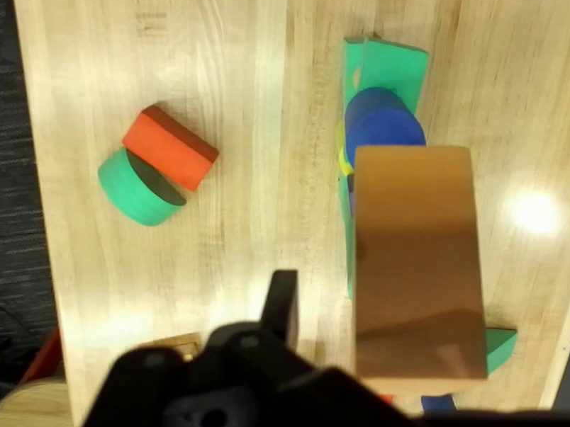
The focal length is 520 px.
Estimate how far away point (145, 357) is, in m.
0.103
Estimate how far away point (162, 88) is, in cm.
48.1
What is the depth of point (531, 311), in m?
0.621
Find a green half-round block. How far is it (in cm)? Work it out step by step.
Position in the image: (142, 195)
Edge pixels: (107, 159), (166, 218)
Size in pixels = sqrt((166 - 107)^2 + (218 - 159)^2) = 83 px
Real size: about 7.5 cm
Distance from the camera = focal length * real size / size in pixels = 520 * 7.5 / 83 = 47.0 cm
